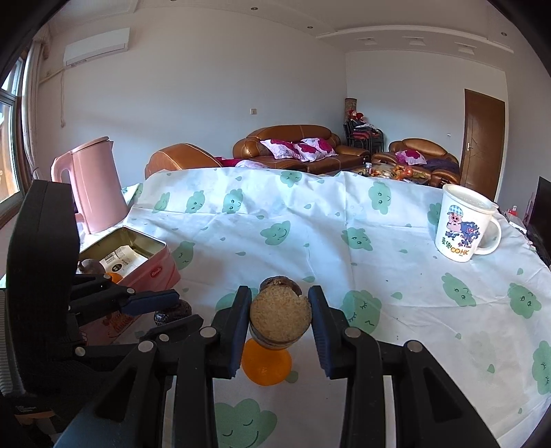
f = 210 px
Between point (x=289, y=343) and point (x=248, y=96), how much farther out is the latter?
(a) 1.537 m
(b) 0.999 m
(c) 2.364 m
(c) 2.364 m
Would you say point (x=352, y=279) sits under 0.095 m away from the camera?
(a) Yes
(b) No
(b) No
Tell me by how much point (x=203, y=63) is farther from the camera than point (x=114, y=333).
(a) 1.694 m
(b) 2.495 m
(a) 1.694 m
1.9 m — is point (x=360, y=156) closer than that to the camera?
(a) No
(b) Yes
(a) No
